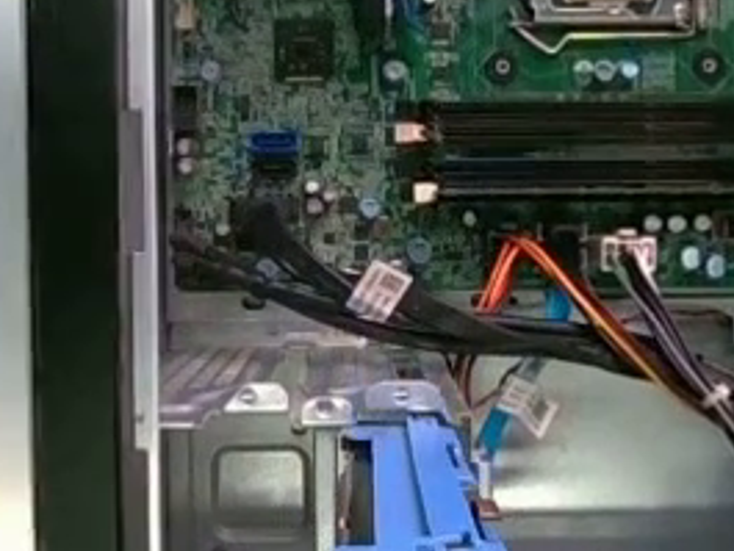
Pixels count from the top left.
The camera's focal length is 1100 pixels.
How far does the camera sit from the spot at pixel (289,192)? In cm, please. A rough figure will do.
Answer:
I'd estimate 39 cm.
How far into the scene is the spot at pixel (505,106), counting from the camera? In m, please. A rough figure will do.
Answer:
The depth is 0.39 m.
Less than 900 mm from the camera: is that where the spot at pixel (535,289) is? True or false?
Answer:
true
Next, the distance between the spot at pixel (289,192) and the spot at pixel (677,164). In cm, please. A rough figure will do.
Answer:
The distance is about 14 cm.
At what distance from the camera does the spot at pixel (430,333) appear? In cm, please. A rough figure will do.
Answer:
It's 33 cm away.
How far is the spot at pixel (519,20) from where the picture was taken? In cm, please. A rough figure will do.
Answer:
39 cm.
